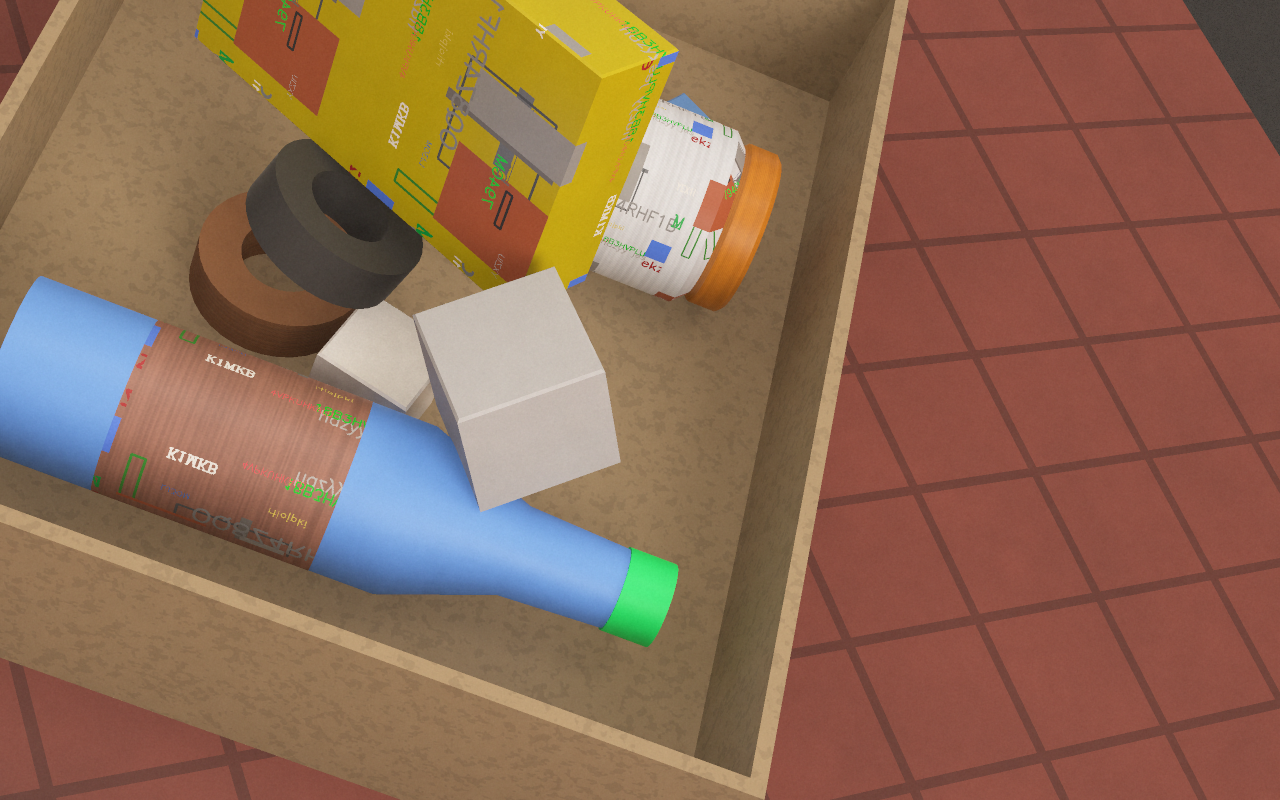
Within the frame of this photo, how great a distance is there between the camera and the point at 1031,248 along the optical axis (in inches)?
38.73

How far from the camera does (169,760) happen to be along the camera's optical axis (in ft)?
2.316

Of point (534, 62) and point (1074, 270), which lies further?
point (1074, 270)

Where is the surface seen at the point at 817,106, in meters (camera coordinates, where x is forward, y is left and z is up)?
(0.985, -0.078, 0.129)

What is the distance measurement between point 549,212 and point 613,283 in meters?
0.158

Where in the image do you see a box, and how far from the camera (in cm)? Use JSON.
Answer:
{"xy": [464, 112], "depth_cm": 73.7}

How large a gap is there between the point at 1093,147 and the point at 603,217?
1.183 feet

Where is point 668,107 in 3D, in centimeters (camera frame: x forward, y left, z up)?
(85.1, -1.1, 11.1)

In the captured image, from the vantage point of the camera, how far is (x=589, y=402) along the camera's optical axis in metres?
0.712

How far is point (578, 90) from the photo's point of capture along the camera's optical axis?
0.702 m

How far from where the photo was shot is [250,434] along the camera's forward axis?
2.343 ft

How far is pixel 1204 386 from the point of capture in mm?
970

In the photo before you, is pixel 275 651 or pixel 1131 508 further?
pixel 1131 508

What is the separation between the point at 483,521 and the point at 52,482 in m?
0.145

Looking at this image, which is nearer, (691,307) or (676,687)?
(676,687)

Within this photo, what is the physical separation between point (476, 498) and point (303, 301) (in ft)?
0.392

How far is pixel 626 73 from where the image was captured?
27.71 inches

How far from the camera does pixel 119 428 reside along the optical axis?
0.708 m
